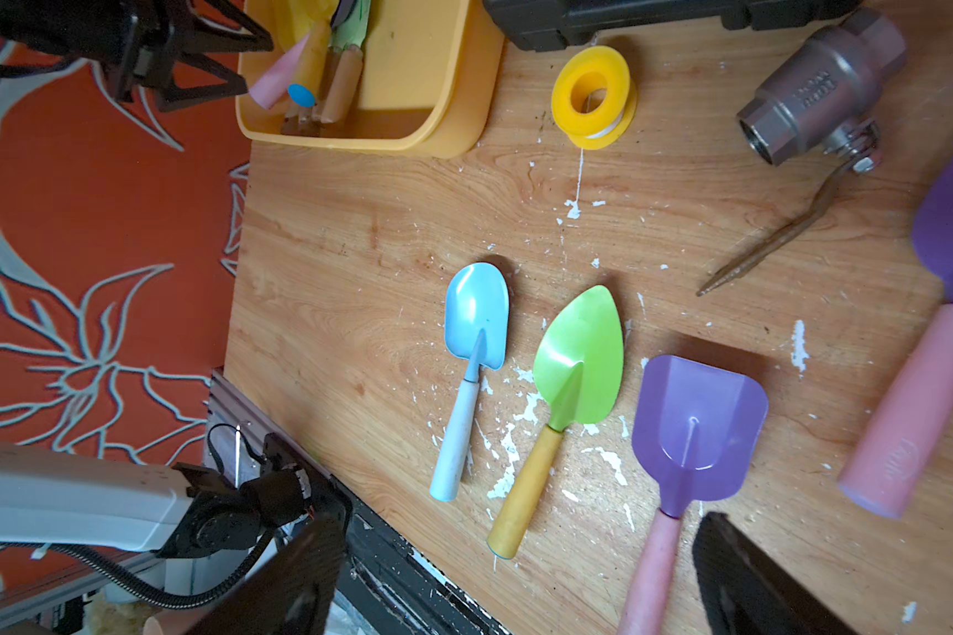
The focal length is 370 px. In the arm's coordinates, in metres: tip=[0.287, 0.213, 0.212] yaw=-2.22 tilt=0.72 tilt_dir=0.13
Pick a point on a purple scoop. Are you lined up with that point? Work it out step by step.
Purple scoop: at (701, 406)
Spot straight below the gripper: (664, 411)
Offset right in the picture ≈ 0.023 m
Offset up in the picture ≈ 0.006 m
Picture right, in the arm's axes = (cos(yaw), sin(yaw)) = (cos(-2.22), sin(-2.22)) = (-0.605, -0.797)
Picture up, in the arm's axes = (-sin(yaw), cos(yaw)) = (0.797, -0.605)
Move = offset right × picture right + offset up × picture up = 0.023 × (-0.605, -0.797) + 0.006 × (0.797, -0.605) = (-0.009, -0.022) m
Target = tip + move = (0.287, 0.213) + (-0.009, -0.022) = (0.278, 0.191) m
Distance to move = √((-0.009)² + (-0.022)²) = 0.024 m
Lined up (within 0.02 m)? 0.024 ≥ 0.02, so no
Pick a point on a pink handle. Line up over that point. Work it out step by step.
Pink handle: at (878, 477)
Spot straight below the gripper: (664, 411)
Offset right in the picture ≈ 0.101 m
Offset up in the picture ≈ -0.015 m
Picture right, in the arm's axes = (cos(yaw), sin(yaw)) = (cos(-2.22), sin(-2.22)) = (-0.605, -0.797)
Picture up, in the arm's axes = (-sin(yaw), cos(yaw)) = (0.797, -0.605)
Move = offset right × picture right + offset up × picture up = 0.101 × (-0.605, -0.797) + (-0.015) × (0.797, -0.605) = (-0.073, -0.071) m
Target = tip + move = (0.287, 0.213) + (-0.073, -0.071) = (0.214, 0.142) m
Distance to move = √((-0.073)² + (-0.071)²) = 0.102 m
Lined up to begin with (within 0.02 m)? 0.102 ≥ 0.02, so no
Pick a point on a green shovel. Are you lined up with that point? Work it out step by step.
Green shovel: at (580, 350)
Spot straight below the gripper: (664, 411)
Offset right in the picture ≈ -0.063 m
Offset up in the picture ≈ 0.037 m
Picture right, in the arm's axes = (cos(yaw), sin(yaw)) = (cos(-2.22), sin(-2.22)) = (-0.605, -0.797)
Picture up, in the arm's axes = (-sin(yaw), cos(yaw)) = (0.797, -0.605)
Move = offset right × picture right + offset up × picture up = -0.063 × (-0.605, -0.797) + 0.037 × (0.797, -0.605) = (0.068, 0.028) m
Target = tip + move = (0.287, 0.213) + (0.068, 0.028) = (0.355, 0.241) m
Distance to move = √(0.068² + 0.028²) = 0.074 m
Lined up (within 0.02 m)? 0.074 ≥ 0.02, so no
